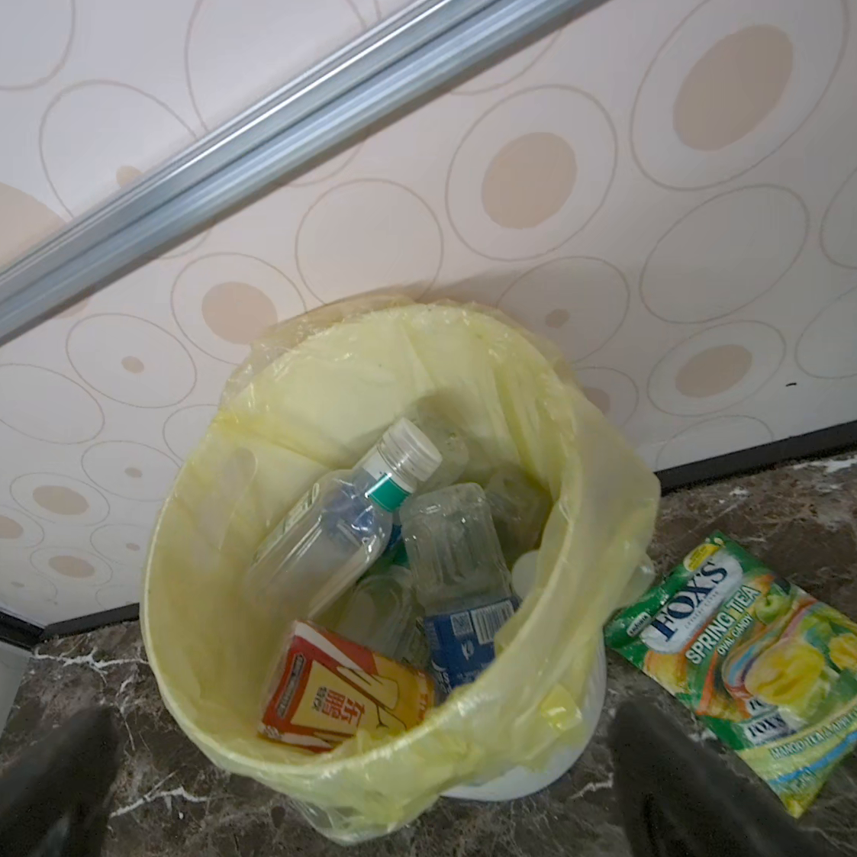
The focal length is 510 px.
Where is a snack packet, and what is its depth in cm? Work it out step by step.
Pixel: (778, 670)
Edge pixels: (702, 721), (814, 599)
Size in the image = √((814 − 702)² + (721 − 599)²) = 166 px
True size ≈ 11.8 cm
Depth = focal length × true size / size in the image = 510 × 11.8 / 166 = 36.3 cm
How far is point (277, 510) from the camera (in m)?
0.418
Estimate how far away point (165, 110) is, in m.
0.291
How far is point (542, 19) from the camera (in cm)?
23.5
